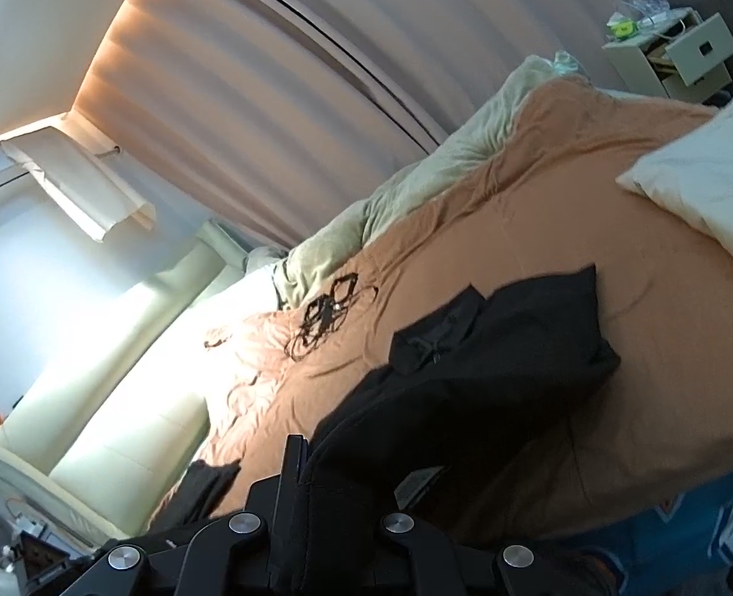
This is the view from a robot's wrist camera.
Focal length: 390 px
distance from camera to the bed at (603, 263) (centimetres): 45
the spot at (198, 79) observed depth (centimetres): 167
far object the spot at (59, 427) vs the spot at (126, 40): spot at (126, 40)
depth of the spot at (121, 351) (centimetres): 133
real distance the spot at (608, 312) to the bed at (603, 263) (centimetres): 10
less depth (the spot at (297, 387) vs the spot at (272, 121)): spot at (297, 387)
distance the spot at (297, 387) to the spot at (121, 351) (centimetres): 86
